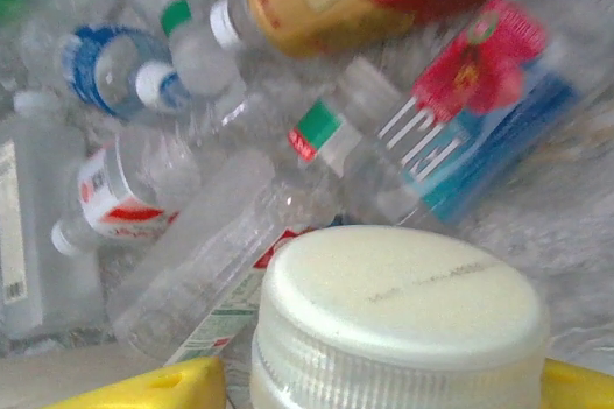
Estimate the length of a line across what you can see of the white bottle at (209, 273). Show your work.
True span ≈ 13.1 cm
Edges: (142, 352), (301, 168)
Apparent span = √((301 - 142)² + (352 - 168)²) = 243 px
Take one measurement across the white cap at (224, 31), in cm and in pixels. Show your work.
True span ≈ 2.8 cm
Edges: (215, 2), (230, 48)
Apparent span = √((230 - 215)² + (48 - 2)²) = 48 px
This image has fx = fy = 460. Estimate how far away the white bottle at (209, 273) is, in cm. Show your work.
Distance = focal length × true span / apparent span = 460 × 13.1 / 243 = 24.8 cm
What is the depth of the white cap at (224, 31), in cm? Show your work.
Distance = focal length × true span / apparent span = 460 × 2.8 / 48 = 26.8 cm
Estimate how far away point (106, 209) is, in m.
0.287
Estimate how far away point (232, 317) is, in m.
0.255
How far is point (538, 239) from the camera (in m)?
0.217
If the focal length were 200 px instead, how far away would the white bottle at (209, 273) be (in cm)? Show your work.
Distance = focal length × true span / apparent span = 200 × 13.1 / 243 = 10.8 cm
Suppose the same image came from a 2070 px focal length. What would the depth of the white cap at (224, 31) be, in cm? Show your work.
Distance = focal length × true span / apparent span = 2070 × 2.8 / 48 = 120.8 cm
